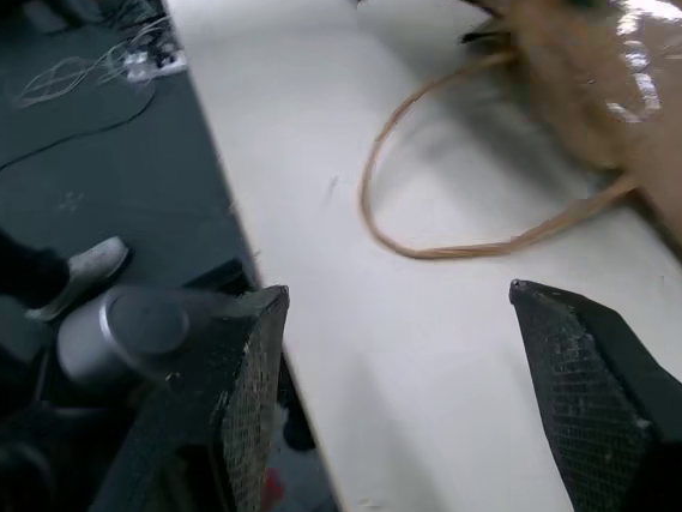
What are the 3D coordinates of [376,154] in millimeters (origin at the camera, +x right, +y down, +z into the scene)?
(17, -47, 220)

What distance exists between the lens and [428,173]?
208 millimetres

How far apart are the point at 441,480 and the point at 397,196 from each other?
114 millimetres

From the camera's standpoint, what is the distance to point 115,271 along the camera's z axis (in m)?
1.307

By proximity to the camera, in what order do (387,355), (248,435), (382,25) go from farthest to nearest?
(382,25) > (387,355) > (248,435)

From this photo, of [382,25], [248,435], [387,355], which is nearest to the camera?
[248,435]

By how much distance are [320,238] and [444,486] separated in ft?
0.351

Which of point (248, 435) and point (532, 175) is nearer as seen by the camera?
point (248, 435)

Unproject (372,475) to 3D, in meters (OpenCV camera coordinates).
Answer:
(0.010, 0.070, 0.149)

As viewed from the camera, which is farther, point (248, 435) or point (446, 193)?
point (446, 193)

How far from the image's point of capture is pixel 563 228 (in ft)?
0.591

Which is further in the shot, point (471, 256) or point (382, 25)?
point (382, 25)

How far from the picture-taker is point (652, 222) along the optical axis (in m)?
0.173

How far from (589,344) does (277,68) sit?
24.2cm

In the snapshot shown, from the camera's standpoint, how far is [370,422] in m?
0.158

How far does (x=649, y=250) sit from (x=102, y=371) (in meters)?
0.330

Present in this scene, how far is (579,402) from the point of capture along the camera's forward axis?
0.073 metres

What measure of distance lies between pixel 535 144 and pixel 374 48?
0.107m

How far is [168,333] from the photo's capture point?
0.353 m

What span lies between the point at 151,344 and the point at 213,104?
17.8 cm

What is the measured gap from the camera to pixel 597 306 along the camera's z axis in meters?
0.079

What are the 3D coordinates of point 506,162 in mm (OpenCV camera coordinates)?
(72, -40, 202)

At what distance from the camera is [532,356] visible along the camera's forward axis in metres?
0.094
